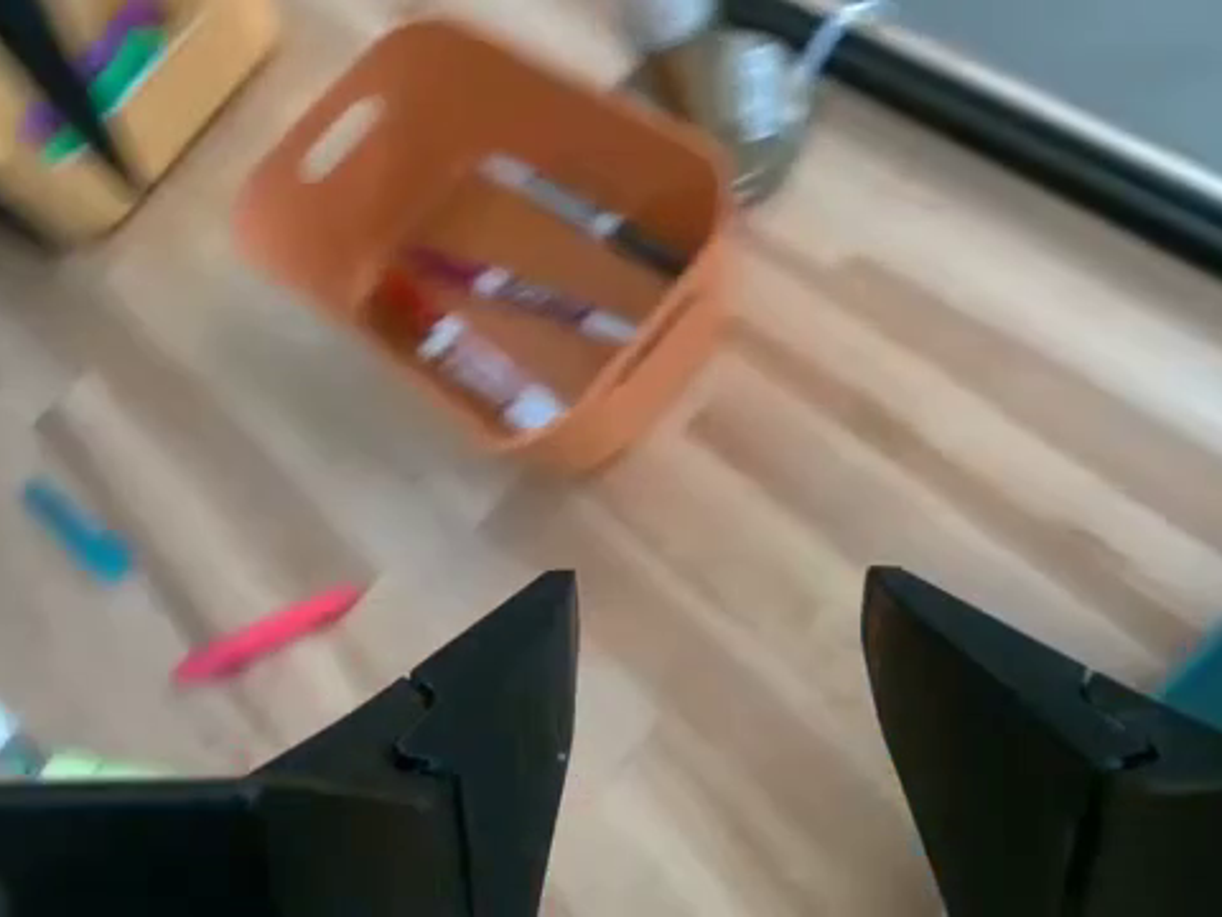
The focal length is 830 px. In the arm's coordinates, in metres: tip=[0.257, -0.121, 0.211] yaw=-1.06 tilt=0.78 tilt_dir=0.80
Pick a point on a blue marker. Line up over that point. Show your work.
Blue marker: pixel (103, 551)
Spot straight below the gripper: (843, 725)
Error right in the image ≈ -0.355 m
Error up in the image ≈ 0.085 m
Image right, in the arm's axes = (cos(yaw), sin(yaw)) = (cos(-1.06), sin(-1.06)) = (0.489, -0.872)
Image up, in the arm's axes = (-sin(yaw), cos(yaw)) = (0.872, 0.489)
Move = error right × image right + error up × image up = -0.355 × (0.489, -0.872) + 0.085 × (0.872, 0.489) = (-0.099, 0.351) m
Target = tip + move = (0.257, -0.121) + (-0.099, 0.351) = (0.158, 0.230) m
Length of the move = √((-0.099)² + 0.351²) = 0.365 m
Lined up to begin with (within 0.02 m)? 0.365 ≥ 0.02, so no
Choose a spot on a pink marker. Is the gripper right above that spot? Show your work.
Pink marker: pixel (479, 278)
Spot straight below the gripper: (843, 725)
Error right in the image ≈ -0.156 m
Error up in the image ≈ 0.208 m
Image right, in the arm's axes = (cos(yaw), sin(yaw)) = (cos(-1.06), sin(-1.06)) = (0.489, -0.872)
Image up, in the arm's axes = (-sin(yaw), cos(yaw)) = (0.872, 0.489)
Move = error right × image right + error up × image up = -0.156 × (0.489, -0.872) + 0.208 × (0.872, 0.489) = (0.105, 0.238) m
Target = tip + move = (0.257, -0.121) + (0.105, 0.238) = (0.362, 0.117) m
Length of the move = √(0.105² + 0.238²) = 0.260 m
Lined up (within 0.02 m)? 0.260 ≥ 0.02, so no
